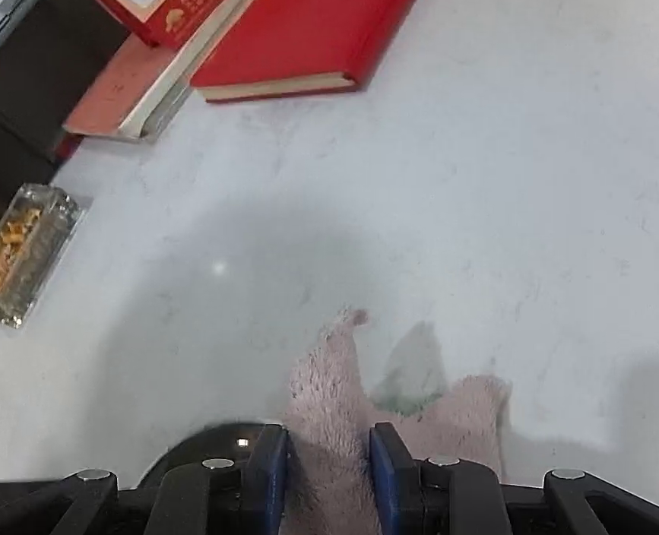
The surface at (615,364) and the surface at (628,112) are 128 mm apart.
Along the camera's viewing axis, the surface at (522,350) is 217 mm out.
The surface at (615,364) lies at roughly 192 mm from the camera.
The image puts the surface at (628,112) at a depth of 241 mm.
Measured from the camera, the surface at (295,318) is 293 mm away.
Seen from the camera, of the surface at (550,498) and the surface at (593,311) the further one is the surface at (593,311).
